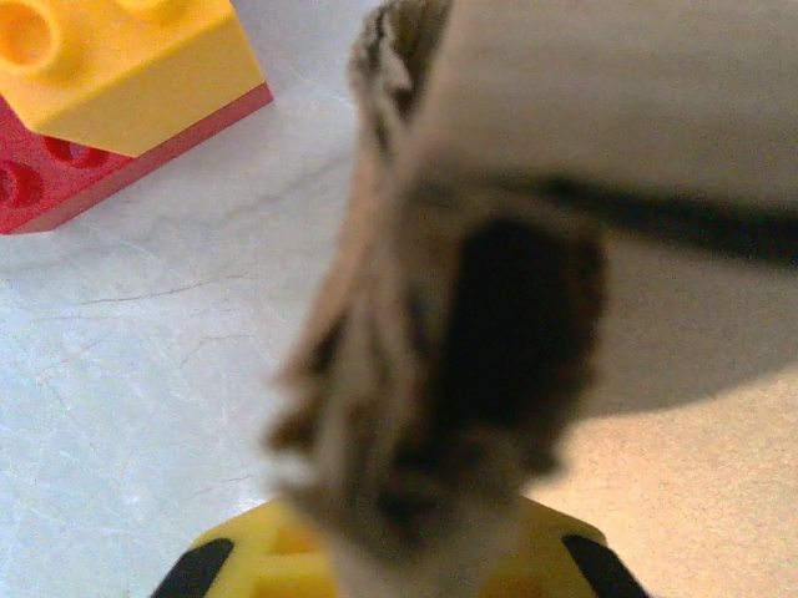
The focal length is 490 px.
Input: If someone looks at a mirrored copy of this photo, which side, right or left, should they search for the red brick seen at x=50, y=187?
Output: Right
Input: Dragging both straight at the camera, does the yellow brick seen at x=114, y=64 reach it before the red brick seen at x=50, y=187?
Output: Yes
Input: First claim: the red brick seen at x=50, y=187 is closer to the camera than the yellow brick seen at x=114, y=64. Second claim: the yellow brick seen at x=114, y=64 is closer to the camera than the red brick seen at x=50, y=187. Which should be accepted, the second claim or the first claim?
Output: The second claim
